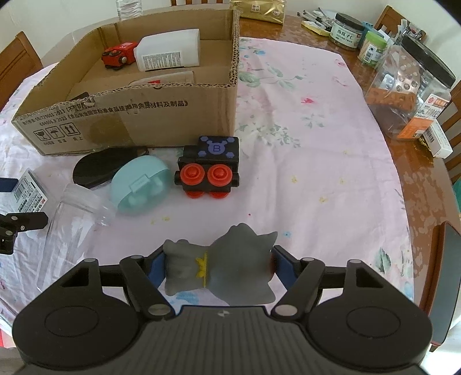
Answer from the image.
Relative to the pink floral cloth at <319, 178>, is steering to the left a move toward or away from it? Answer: away from
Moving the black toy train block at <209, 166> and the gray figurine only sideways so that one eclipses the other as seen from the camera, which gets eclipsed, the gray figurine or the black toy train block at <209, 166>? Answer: the black toy train block
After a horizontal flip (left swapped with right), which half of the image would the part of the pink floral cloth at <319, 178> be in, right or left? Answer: left
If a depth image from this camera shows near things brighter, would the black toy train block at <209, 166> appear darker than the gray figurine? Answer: yes
